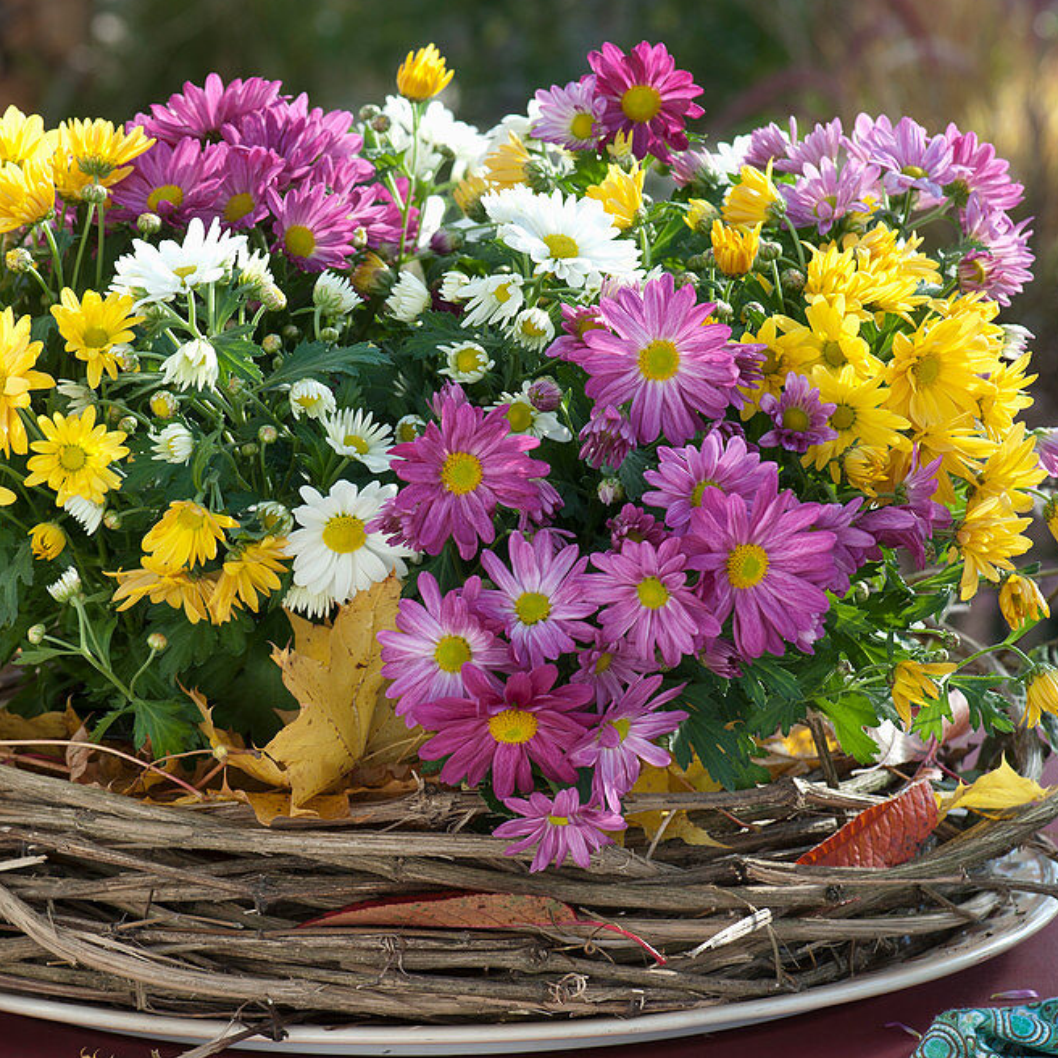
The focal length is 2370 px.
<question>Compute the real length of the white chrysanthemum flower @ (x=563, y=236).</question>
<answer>5.2 cm.</answer>
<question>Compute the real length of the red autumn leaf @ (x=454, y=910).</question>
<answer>8.2 cm.</answer>
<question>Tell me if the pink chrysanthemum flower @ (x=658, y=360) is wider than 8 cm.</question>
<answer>No.</answer>
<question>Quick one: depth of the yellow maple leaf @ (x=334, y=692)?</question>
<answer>72.8 cm.</answer>
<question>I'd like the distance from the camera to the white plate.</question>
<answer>71.1 cm.</answer>
